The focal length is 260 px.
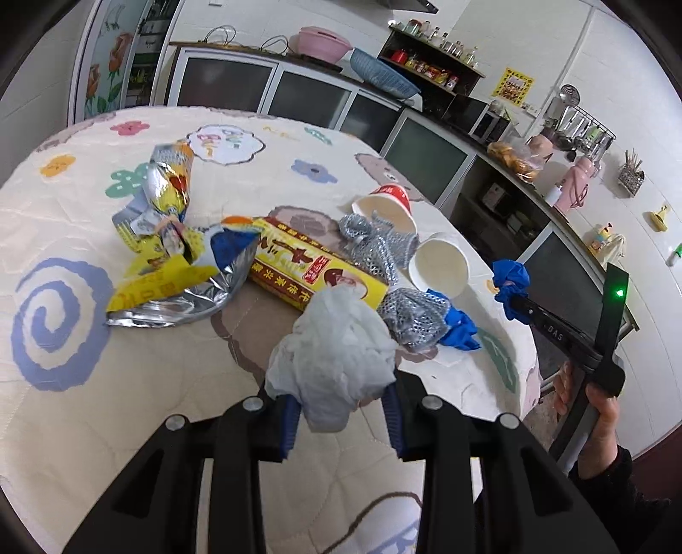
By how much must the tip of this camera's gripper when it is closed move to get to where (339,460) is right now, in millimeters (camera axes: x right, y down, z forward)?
(0, 70, 6)

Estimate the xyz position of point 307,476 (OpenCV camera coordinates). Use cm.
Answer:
(-1.9, 10.8, 12.3)

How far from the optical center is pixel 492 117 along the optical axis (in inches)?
44.50

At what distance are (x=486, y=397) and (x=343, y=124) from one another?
63.25 inches

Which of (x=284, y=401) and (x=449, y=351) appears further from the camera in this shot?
(x=449, y=351)

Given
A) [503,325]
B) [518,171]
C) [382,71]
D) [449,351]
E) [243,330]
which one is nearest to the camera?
[243,330]

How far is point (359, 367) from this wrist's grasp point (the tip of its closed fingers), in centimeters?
4.2

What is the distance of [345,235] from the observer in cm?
29.2

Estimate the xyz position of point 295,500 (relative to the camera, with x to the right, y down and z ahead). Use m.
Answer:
(-0.025, 0.118, 0.111)

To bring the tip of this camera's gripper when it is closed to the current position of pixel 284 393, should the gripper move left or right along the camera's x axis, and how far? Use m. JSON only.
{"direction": "left", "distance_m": 0.019}

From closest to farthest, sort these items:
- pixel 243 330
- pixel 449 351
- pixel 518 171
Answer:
pixel 243 330, pixel 449 351, pixel 518 171

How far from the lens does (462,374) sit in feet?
0.750

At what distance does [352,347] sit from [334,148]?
57.9cm

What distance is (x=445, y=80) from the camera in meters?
1.486

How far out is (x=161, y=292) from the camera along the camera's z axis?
0.108 m

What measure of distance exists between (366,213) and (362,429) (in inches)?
10.26

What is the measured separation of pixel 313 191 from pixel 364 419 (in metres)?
0.305

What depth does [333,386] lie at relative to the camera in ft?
0.279

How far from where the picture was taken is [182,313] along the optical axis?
15.6cm

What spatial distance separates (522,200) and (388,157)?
916 millimetres

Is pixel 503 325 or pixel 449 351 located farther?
pixel 503 325

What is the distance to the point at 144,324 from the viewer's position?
136 millimetres

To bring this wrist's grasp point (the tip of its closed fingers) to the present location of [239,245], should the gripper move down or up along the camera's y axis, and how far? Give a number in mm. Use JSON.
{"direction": "up", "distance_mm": 61}

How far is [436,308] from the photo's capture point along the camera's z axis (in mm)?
216

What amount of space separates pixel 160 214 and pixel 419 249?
0.265 m

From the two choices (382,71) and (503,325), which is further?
(382,71)

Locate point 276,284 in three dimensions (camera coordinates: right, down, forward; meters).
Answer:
(-0.045, -0.004, 0.183)
